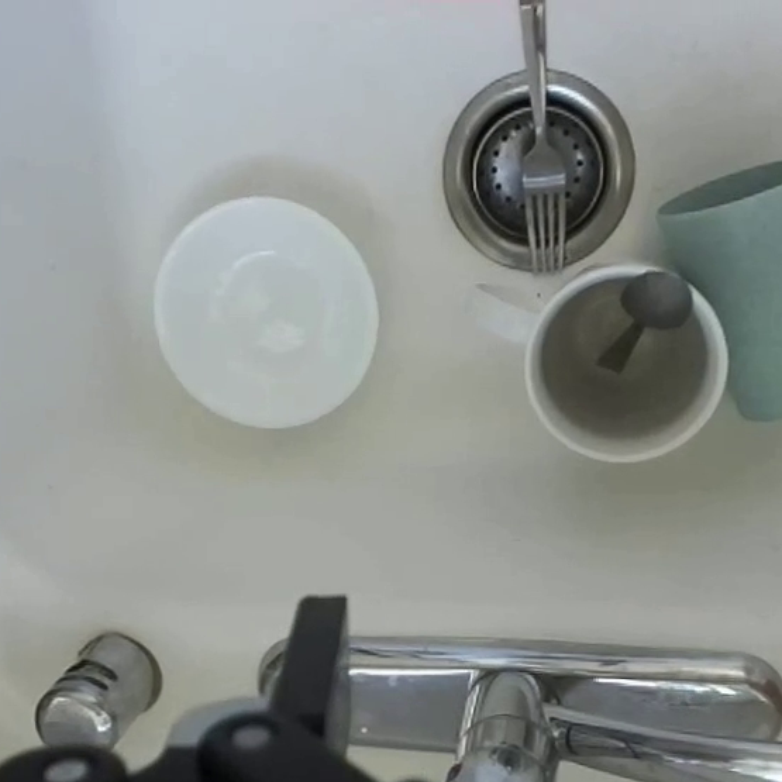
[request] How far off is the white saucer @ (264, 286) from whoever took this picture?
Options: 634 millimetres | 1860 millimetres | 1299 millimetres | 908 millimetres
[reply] 634 millimetres
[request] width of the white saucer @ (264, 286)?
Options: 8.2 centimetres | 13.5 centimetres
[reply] 13.5 centimetres
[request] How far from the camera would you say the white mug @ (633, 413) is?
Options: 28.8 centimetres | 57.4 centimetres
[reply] 57.4 centimetres
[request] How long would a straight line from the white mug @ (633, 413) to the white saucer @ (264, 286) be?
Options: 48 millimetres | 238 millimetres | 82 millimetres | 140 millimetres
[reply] 238 millimetres
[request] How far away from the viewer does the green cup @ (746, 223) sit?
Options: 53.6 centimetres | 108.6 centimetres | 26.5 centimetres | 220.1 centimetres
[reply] 53.6 centimetres
